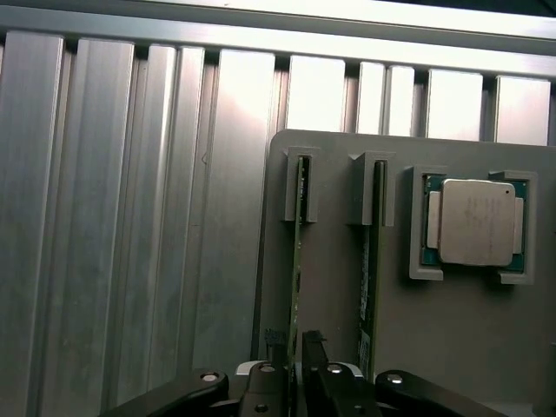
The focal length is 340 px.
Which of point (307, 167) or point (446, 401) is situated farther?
point (307, 167)

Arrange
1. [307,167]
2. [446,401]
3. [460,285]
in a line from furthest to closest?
[460,285] → [307,167] → [446,401]

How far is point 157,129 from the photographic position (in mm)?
189

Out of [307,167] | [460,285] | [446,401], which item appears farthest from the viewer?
[460,285]

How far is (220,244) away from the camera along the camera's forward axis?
0.19m

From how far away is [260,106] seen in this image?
0.19 metres

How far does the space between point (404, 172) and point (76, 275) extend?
0.609 ft

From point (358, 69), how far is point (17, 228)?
0.687ft

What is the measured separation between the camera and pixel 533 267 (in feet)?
0.56

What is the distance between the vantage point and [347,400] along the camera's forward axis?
0.09 metres

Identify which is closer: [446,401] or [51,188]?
[446,401]

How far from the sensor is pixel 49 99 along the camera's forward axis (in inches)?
7.39

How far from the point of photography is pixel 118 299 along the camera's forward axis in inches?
7.30

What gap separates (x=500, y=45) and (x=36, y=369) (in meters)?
0.32

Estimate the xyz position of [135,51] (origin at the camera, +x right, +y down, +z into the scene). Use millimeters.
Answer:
(-80, -91, 192)

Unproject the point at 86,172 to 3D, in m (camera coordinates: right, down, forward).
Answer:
(-0.105, -0.022, 0.187)

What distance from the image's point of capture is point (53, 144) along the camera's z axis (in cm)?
18.7

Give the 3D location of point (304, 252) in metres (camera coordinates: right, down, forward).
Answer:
(0.014, 0.021, 0.181)

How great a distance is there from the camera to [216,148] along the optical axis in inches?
7.43

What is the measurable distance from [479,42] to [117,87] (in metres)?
0.21

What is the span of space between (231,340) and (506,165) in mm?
178

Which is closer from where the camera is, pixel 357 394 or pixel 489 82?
pixel 357 394

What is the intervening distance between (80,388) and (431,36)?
27.8cm
